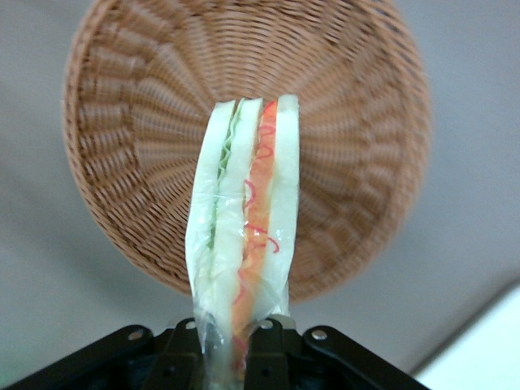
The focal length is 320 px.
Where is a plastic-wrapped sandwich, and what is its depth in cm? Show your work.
Location: (240, 231)
Edge pixels: (186, 236), (293, 244)
Apparent size = √((293 - 186)² + (244 - 236)²) = 107 px
Real size ≈ 4.8 cm
Depth = focal length · real size / apparent size = 320 · 4.8 / 107 = 14.4 cm
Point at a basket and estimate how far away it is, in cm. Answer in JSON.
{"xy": [152, 64], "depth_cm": 27.9}
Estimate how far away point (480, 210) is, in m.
0.285
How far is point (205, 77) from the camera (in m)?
0.277
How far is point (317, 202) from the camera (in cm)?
29.1
